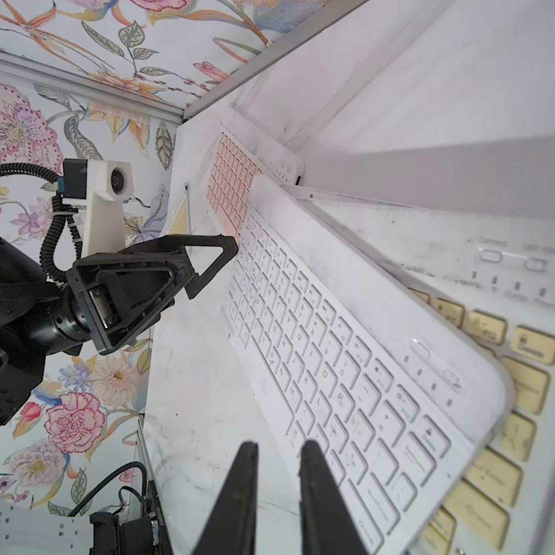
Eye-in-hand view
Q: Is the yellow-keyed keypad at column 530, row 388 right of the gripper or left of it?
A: Right.
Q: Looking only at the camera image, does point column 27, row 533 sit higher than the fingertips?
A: No.
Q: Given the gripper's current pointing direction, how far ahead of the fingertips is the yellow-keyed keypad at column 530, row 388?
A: 1 inch.
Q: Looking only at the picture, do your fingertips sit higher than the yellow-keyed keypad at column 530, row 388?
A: No.
